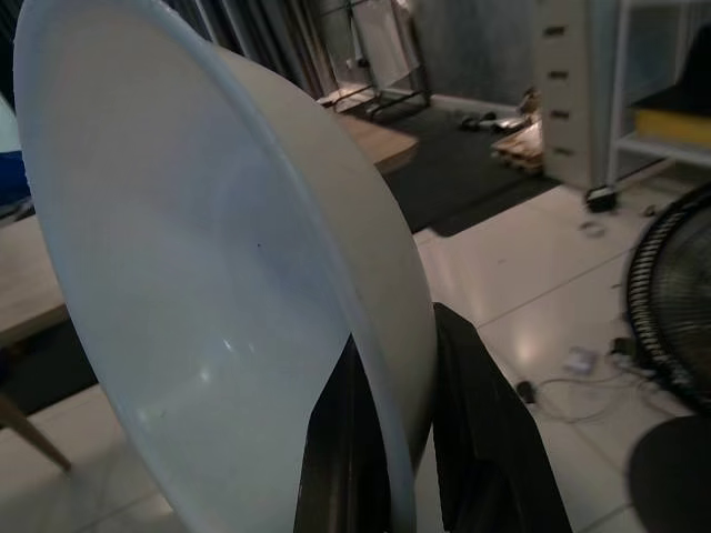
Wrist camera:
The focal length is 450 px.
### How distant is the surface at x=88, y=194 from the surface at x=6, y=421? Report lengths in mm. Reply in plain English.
A straight line from the surface at x=6, y=421 to the surface at x=88, y=194 would be 1138 mm long.

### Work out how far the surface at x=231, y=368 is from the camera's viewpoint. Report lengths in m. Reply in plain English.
From the viewpoint of this photo, the surface at x=231, y=368 is 0.163 m away.

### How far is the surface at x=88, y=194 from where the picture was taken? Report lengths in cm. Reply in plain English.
Along the camera's viewing axis, the surface at x=88, y=194 is 14.3 cm out.

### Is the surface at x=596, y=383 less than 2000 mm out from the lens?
yes

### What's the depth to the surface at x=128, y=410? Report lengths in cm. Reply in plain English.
Along the camera's viewing axis, the surface at x=128, y=410 is 16.2 cm out.

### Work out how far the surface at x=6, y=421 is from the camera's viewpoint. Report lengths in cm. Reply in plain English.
Looking through the camera, the surface at x=6, y=421 is about 97.8 cm away.

